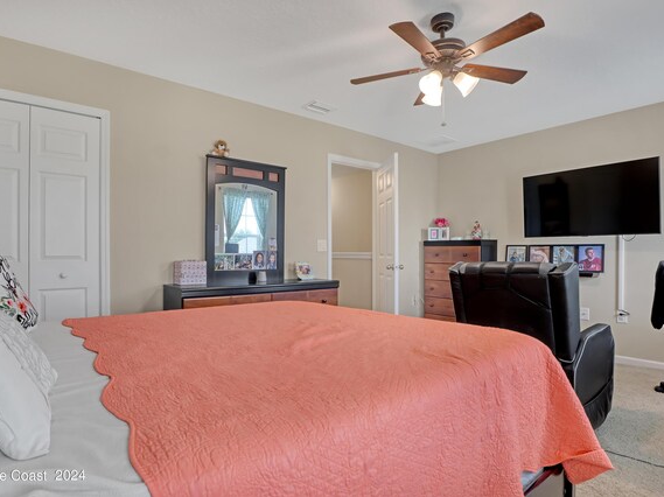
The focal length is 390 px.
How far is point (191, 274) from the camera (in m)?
3.244
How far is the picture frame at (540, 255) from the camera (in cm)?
453.9
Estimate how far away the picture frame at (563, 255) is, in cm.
436.7
